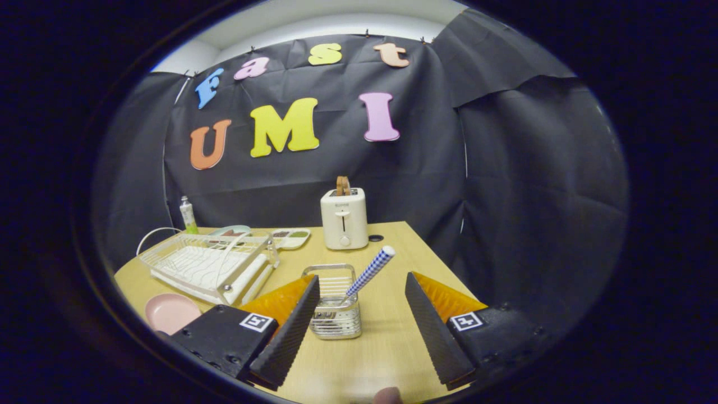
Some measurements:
Operator: Looking at this photo, is the point at (505, 250) or the point at (458, 178) farther from where the picture was taken? Reply in plain English.
Robot: The point at (458, 178), I'd say.
Operator: If I drew a straight line from the point at (428, 322) to the point at (458, 178), how long would it be? Reply in plain English.
Robot: It's about 0.913 metres.
Operator: Is the camera closer to the point at (428, 322) than to the point at (497, 194)?
Robot: yep
Operator: Find the distance between the point at (415, 96) and the camera. Reply in plain English.
Robot: I'd say 0.753 metres.
Operator: how far between the point at (497, 194) and the point at (221, 147)
Reply in plain English.
Robot: Around 1.349 metres.
Operator: Using depth, how far is the point at (505, 250) from the point at (263, 117)? Reply in plain English.
Robot: 1.308 metres or so.
Operator: From the camera, how far is the point at (263, 117)? Reply in plain English.
Robot: The point at (263, 117) sits about 0.694 metres away.
Operator: What is the depth value of the point at (221, 147)? Reply in plain English.
Robot: The camera is 0.671 metres from the point at (221, 147).
